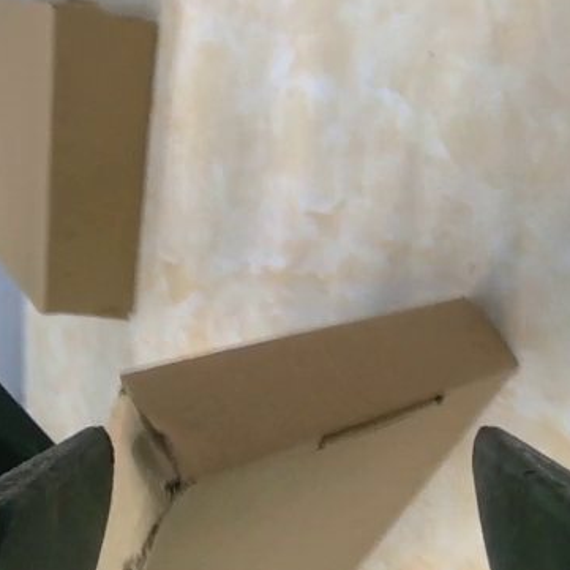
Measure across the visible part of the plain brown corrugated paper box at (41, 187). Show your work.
Actual span ≈ 17.9 cm
Opposite edges: (32, 303), (56, 5)
Span in pixels = √((56 - 32)² + (303 - 5)²) = 299 px
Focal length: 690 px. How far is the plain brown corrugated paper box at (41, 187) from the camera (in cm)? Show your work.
Distance = focal length × actual span / span in pixels = 690 × 17.9 / 299 = 41.3 cm
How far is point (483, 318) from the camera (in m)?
0.233
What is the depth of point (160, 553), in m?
0.157
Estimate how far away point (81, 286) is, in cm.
43.9
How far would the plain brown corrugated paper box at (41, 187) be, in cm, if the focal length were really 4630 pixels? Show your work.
Distance = focal length × actual span / span in pixels = 4630 × 17.9 / 299 = 277.2 cm
